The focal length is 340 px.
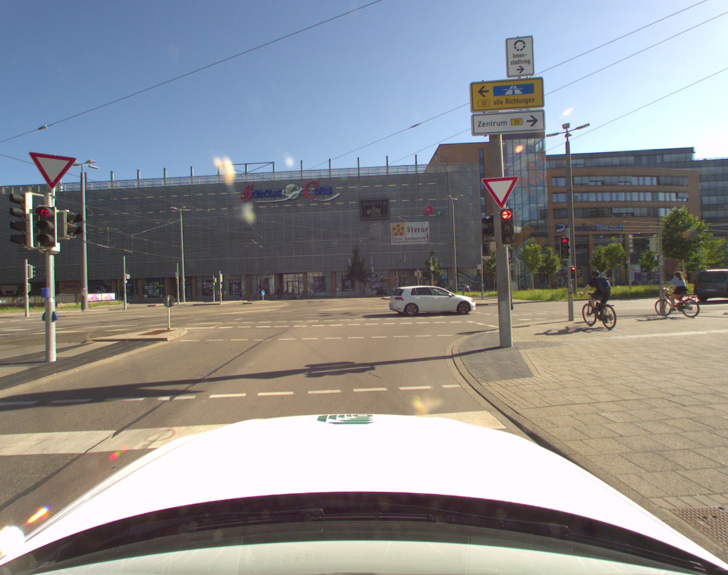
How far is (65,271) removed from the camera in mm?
61500

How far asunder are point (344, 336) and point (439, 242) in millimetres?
55284

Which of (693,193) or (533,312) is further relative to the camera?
(693,193)

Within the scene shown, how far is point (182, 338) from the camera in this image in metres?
10.0

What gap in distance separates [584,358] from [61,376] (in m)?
9.42

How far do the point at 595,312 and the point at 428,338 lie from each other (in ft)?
17.7

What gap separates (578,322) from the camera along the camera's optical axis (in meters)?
12.4

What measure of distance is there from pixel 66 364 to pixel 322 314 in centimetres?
1160

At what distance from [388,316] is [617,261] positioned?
141 ft

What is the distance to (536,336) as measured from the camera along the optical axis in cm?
944

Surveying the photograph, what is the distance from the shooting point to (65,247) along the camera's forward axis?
2426 inches

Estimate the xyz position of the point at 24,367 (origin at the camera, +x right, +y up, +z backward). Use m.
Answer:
(-6.64, -1.53, -6.19)

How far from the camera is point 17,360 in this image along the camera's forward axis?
6.68 m

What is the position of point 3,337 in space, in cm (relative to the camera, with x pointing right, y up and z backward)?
(-1251, -170, -1093)

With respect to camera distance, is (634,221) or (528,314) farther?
(634,221)

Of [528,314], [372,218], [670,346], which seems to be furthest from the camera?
[372,218]

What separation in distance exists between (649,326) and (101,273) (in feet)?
255

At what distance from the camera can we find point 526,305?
69.7 feet

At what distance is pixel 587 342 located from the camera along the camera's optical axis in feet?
26.8

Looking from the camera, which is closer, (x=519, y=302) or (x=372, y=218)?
(x=519, y=302)

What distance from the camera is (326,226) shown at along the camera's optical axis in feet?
205

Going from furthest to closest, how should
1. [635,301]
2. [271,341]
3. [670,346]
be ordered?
1. [635,301]
2. [271,341]
3. [670,346]

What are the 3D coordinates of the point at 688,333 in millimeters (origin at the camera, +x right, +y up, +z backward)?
(7877, -1110, -8929)
